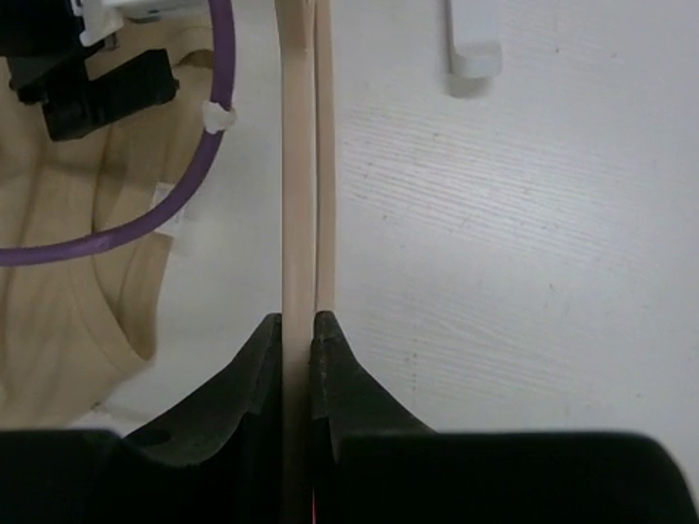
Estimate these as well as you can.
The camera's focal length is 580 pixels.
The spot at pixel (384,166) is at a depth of 38.4 centimeters.
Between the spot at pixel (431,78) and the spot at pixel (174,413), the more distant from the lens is the spot at pixel (431,78).
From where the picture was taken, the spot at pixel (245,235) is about 38.0 centimeters away.
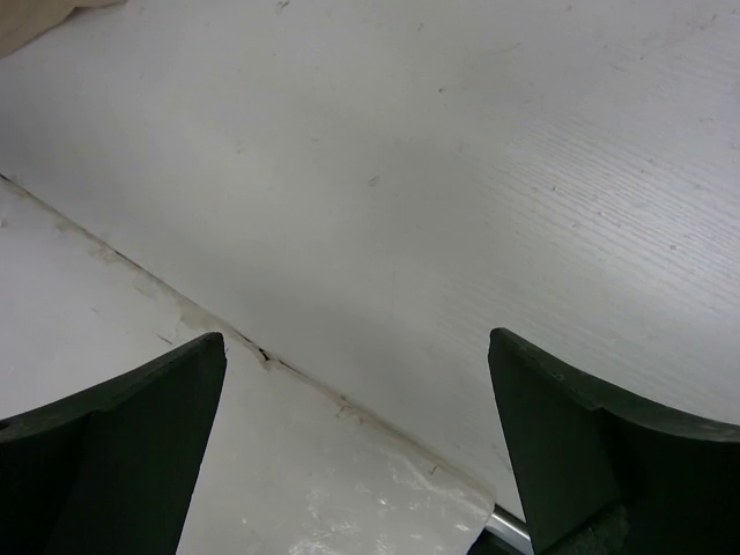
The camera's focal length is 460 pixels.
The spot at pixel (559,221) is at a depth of 23.0 centimeters.
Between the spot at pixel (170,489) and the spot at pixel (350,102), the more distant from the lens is the spot at pixel (350,102).
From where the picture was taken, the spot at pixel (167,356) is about 11.8 centimeters away.
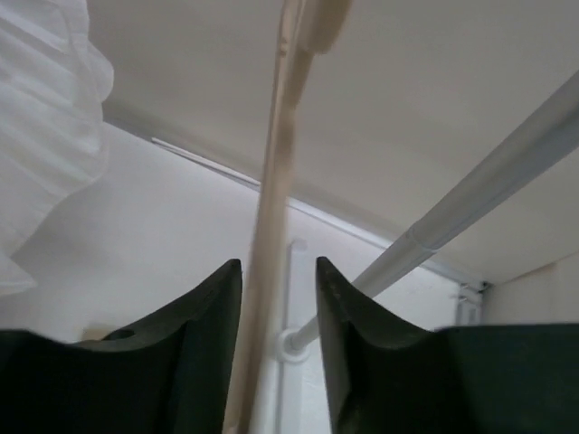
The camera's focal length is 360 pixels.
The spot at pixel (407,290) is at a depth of 69.4 centimeters.
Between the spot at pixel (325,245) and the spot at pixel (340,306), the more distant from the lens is the spot at pixel (325,245).
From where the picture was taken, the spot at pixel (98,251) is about 59.0 centimeters away.
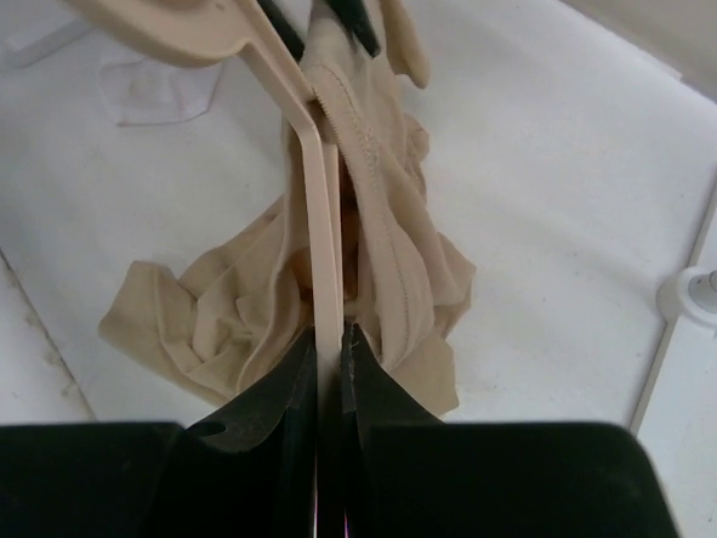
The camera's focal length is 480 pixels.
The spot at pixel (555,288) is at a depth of 42.9 centimeters.
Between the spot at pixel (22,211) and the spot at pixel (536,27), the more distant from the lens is the spot at pixel (536,27).
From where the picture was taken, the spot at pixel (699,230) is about 46.5 centimeters away.
